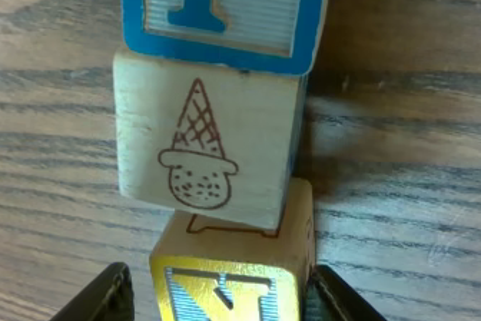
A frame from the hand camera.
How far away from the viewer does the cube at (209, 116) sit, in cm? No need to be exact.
Approximately 8 cm
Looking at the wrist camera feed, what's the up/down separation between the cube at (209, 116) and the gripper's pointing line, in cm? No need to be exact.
4 cm up
